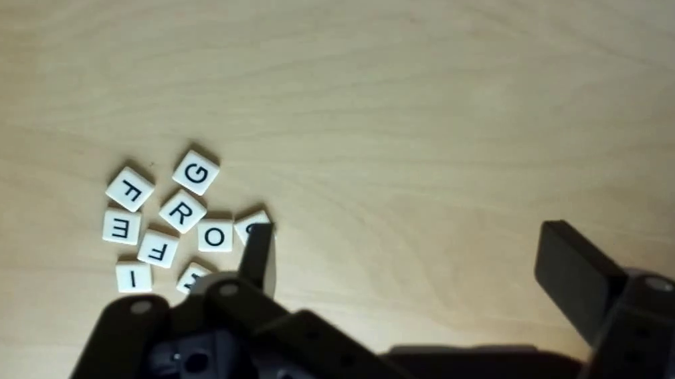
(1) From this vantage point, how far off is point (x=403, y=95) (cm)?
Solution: 25.8
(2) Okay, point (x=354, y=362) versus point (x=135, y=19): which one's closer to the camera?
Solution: point (x=354, y=362)
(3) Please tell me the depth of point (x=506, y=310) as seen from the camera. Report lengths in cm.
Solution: 31.8
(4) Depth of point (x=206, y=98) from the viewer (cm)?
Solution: 24.7
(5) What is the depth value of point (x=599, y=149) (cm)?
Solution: 28.3
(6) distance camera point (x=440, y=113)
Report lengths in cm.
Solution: 26.4
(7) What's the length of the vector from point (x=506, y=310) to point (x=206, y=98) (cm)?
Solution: 22.5
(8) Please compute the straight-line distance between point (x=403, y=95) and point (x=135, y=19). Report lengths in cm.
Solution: 13.8
